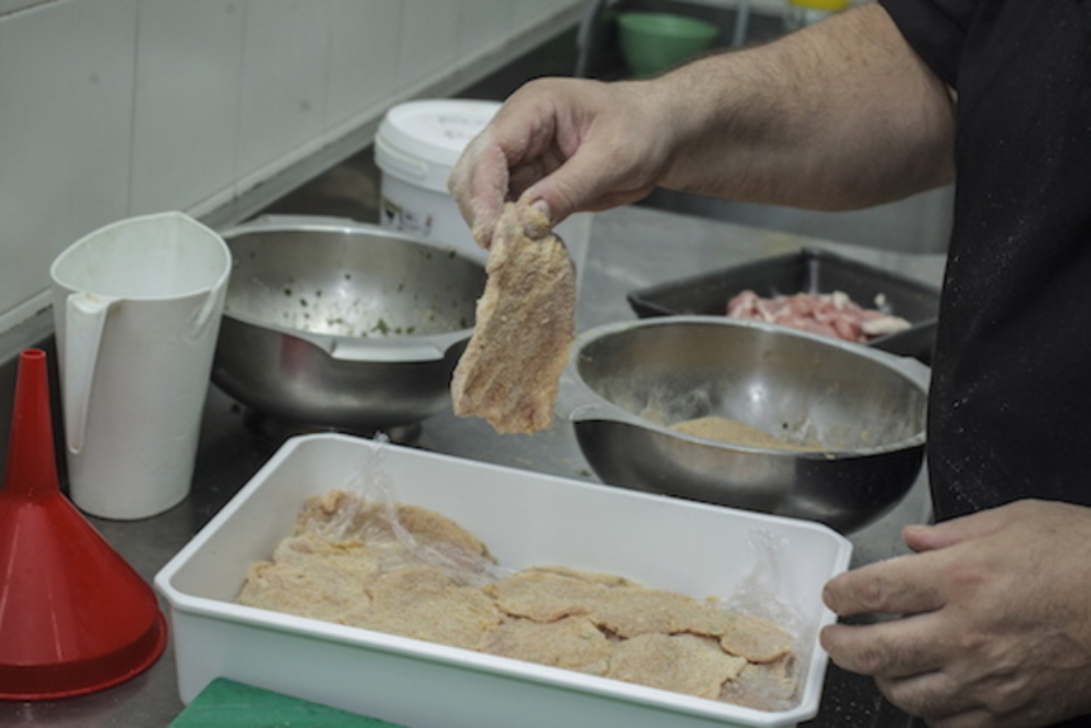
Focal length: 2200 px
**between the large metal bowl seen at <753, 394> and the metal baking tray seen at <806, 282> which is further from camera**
metal baking tray

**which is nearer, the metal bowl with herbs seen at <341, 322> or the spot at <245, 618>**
spot at <245, 618>

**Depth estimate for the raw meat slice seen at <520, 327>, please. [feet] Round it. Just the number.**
5

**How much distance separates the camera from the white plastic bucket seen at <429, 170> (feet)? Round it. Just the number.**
7

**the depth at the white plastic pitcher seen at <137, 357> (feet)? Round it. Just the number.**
5

